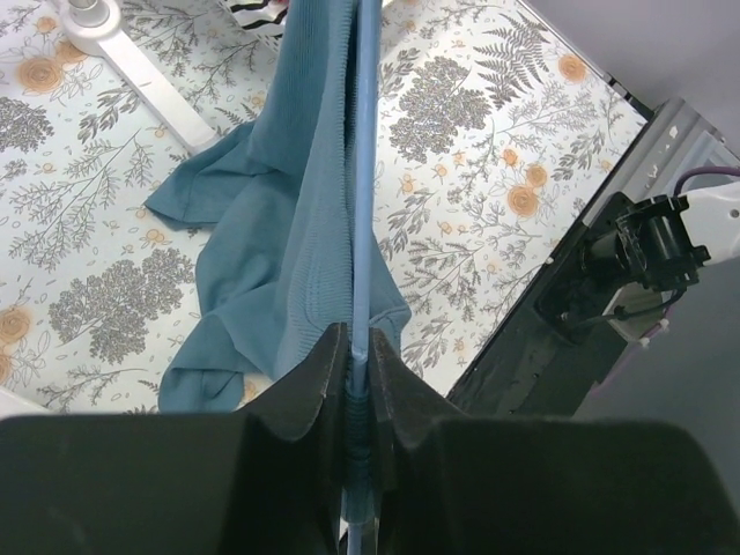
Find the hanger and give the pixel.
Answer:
[365,174]

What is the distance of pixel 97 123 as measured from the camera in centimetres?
44.9

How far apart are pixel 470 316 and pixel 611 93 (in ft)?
1.245

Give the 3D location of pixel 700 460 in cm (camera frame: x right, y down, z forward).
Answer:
(2.4, 1.2, 3.1)

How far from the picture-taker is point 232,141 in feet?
1.464

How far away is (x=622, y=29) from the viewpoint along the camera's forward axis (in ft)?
1.944

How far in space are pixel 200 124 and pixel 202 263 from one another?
0.143 meters

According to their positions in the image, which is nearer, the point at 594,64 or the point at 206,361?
the point at 206,361

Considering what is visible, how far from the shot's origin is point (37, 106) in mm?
440

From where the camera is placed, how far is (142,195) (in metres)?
0.443

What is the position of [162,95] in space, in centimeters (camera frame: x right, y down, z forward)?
(-19.8, -18.6, 44.9)

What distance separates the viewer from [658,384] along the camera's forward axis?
0.520 meters

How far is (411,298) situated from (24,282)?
36.4 centimetres

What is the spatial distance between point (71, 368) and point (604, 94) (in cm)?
69.5

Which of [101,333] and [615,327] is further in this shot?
[615,327]

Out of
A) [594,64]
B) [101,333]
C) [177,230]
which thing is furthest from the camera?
[594,64]

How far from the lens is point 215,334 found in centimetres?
40.5

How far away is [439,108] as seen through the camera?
0.537 metres
